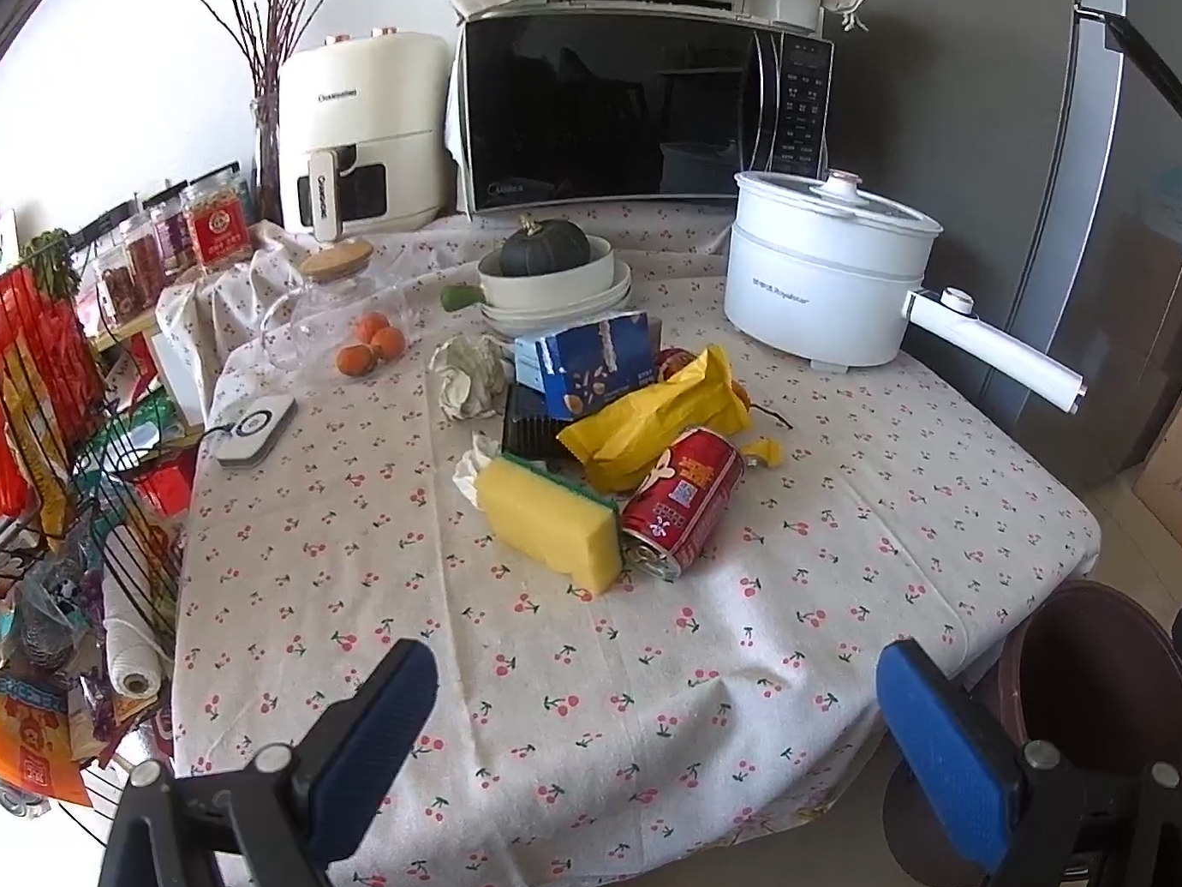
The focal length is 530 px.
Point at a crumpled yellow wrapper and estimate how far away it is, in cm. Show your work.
Position in the image: (661, 421)
Edge pixels: (584, 469), (736, 383)
Apparent size = sqrt((736 - 584)^2 + (469 - 383)^2) = 175 px
Actual size: about 12.2 cm
Depth = focal length * actual size / apparent size = 530 * 12.2 / 175 = 36.9 cm
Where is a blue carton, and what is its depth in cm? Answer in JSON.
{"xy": [593, 369], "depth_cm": 33.9}
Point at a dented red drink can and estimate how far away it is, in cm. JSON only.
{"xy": [683, 502], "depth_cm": 30.2}
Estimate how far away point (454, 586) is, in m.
0.31
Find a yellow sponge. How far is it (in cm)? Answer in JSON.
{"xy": [550, 524], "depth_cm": 28.1}
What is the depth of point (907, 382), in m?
0.53
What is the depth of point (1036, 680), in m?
0.43
